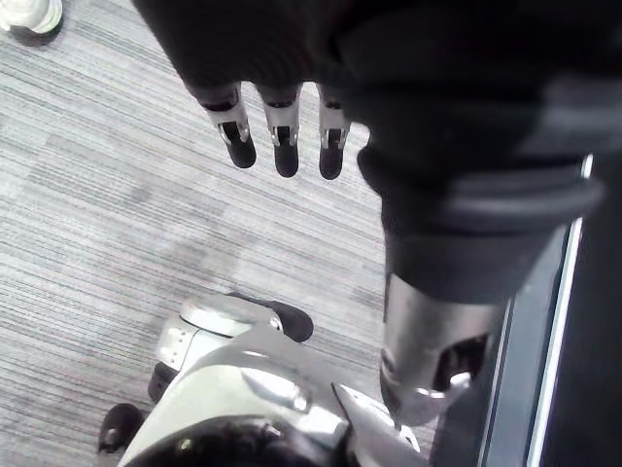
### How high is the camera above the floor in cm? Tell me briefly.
The camera is at 60.0 cm.

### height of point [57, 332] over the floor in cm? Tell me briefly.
Its height is 0.0 cm.

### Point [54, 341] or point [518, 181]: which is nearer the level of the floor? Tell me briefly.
Point [54, 341] is lower.

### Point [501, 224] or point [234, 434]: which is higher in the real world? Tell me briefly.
Point [501, 224] is higher.

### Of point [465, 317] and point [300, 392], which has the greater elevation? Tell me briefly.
Point [465, 317] is higher.

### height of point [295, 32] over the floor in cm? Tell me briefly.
Its height is 53.9 cm.

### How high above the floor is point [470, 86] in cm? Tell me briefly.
It's 56.0 cm up.

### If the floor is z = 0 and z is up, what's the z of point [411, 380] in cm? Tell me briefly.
Its height is 50.9 cm.

